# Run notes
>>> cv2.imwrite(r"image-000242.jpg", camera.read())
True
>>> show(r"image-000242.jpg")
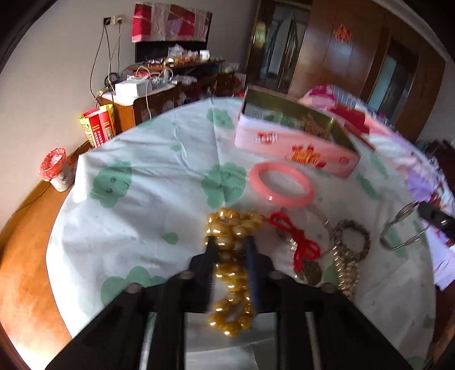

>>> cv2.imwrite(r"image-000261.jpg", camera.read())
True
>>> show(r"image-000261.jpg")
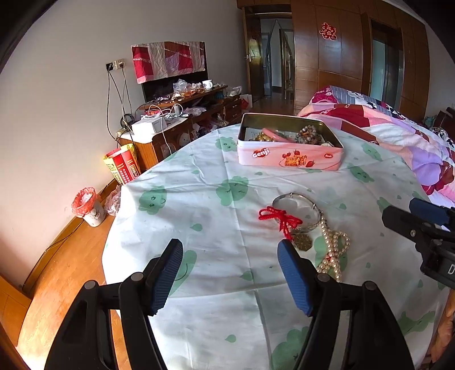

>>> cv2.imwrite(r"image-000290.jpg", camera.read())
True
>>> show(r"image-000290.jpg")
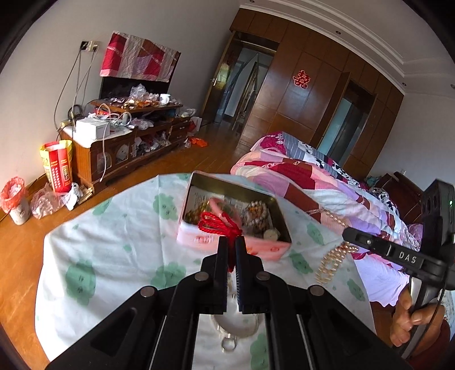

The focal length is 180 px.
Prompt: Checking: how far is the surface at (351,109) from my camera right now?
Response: 2.785 metres

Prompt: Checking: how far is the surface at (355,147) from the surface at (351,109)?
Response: 1.163 metres

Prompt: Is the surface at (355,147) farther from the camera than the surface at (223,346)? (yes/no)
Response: yes

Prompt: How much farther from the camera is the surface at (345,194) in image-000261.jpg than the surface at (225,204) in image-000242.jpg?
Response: 0.070 metres

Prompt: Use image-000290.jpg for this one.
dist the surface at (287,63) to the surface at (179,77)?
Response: 1.841 metres

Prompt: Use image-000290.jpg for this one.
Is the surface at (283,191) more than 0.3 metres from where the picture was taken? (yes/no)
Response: yes

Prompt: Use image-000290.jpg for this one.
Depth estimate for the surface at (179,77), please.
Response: 1.829 metres

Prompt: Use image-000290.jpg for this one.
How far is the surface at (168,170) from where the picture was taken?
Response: 1.550 metres

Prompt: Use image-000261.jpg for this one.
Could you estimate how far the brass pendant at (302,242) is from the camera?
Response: 0.183 metres

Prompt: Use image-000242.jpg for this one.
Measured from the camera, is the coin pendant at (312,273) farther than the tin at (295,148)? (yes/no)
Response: no

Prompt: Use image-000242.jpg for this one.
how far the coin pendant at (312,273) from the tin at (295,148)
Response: 0.159 metres

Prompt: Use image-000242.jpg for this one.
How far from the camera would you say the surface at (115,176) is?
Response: 0.152 metres

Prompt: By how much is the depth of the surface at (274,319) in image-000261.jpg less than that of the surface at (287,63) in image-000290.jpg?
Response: 2.130 metres

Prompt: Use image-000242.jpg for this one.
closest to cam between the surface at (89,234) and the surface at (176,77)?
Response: the surface at (89,234)

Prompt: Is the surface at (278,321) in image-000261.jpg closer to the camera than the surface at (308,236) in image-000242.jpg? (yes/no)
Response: yes

